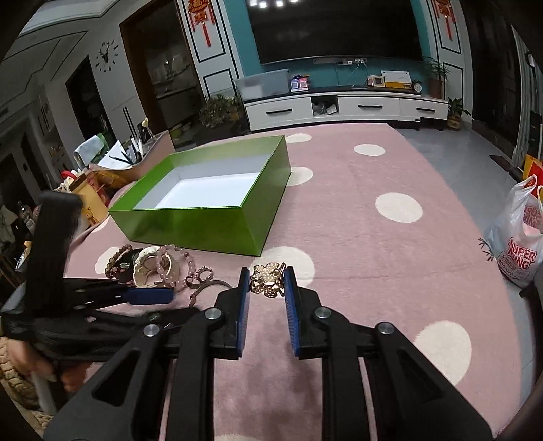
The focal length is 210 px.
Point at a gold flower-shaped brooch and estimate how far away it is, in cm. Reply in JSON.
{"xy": [268, 280], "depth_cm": 11.9}
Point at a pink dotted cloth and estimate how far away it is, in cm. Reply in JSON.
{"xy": [356, 237], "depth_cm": 23.2}
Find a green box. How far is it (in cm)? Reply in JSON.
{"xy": [203, 217], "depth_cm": 22.1}
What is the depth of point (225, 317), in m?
0.077
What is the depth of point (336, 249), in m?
0.228
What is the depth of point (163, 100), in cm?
254.2
